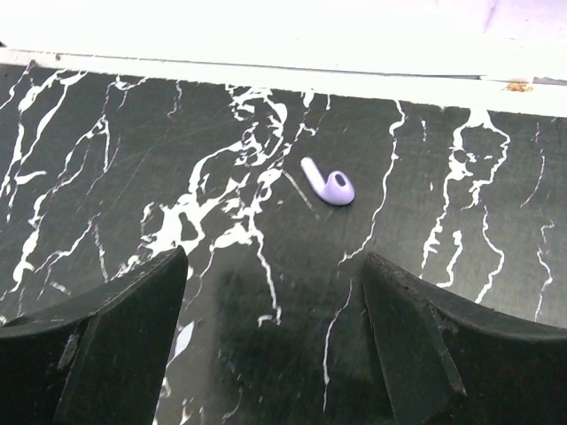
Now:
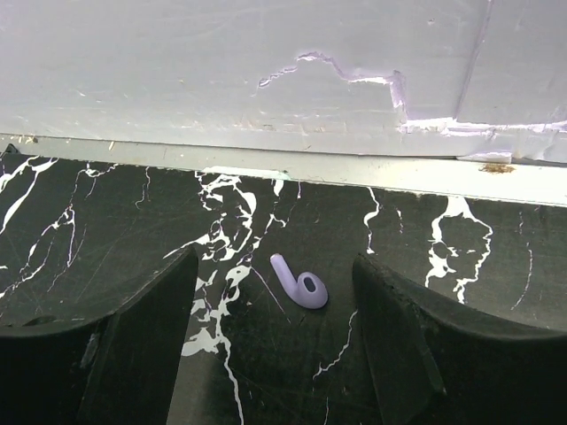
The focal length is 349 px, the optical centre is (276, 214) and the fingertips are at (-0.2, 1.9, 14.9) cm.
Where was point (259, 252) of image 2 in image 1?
[289, 157]
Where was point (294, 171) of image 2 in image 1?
[323, 86]
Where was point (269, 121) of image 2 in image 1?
[301, 37]
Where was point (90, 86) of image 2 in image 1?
out of view
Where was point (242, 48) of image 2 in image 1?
out of view
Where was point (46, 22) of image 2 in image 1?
out of view
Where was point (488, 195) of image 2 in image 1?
[508, 108]
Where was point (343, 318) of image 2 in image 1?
[367, 214]
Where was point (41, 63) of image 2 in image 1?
out of view
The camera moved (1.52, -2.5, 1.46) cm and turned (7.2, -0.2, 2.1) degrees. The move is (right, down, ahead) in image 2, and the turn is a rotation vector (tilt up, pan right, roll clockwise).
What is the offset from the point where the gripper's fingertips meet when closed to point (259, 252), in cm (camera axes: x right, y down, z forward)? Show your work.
In image 1: (289, 157)
Lens distortion: small
Without the rotation = (289, 157) rotated by (-7.2, 0.2, -2.1) degrees = (289, 201)
Shift in y = 201 - 252 = -51 px
Pixels from centre = 201 - 214 = -13 px
Depth = (focal length * move down - pixels from centre * move ahead) / shift = (349 * (-2.5) - (-13) * 1.46) / (-51) = (-872.5 - (-18.98)) / (-51) = -853.52 / (-51) = 16.7 cm
Right of the camera = (x - centre x) * depth / focal length = (259 - 276) * 16.7 / 349 = -0.8 cm
Down from the camera = (y - centre y) * depth / focal length = (252 - 214) * 16.7 / 349 = 1.8 cm
From the fingertips = (right, down, depth) - fingertips = (-0.8, 1.8, 16.7) - (-0.2, 1.9, 14.9) = (-0.6, -0.1, 1.8) cm
Would closing now pinch that exact spot? maybe
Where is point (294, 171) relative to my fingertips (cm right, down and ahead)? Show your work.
In image 1: (323, 86)
Lens distortion: small
Without the rotation = (323, 86) rotated by (-7.2, 0.2, -2.1) degrees = (319, 132)
Shift in y = 132 - 171 = -39 px
Pixels from centre = 132 - 214 = -82 px
Depth = (focal length * move down - pixels from centre * move ahead) / shift = (349 * (-2.5) - (-82) * 1.46) / (-39) = (-872.5 - (-119.72)) / (-39) = -752.78 / (-39) = 19.3 cm
Right of the camera = (x - centre x) * depth / focal length = (294 - 276) * 19.3 / 349 = 1.0 cm
Down from the camera = (y - centre y) * depth / focal length = (171 - 214) * 19.3 / 349 = -2.4 cm
From the fingertips = (right, down, depth) - fingertips = (1.0, -2.4, 19.3) - (-0.2, 1.9, 14.9) = (1.2, -4.3, 4.4) cm
Would closing now pinch that exact spot? no
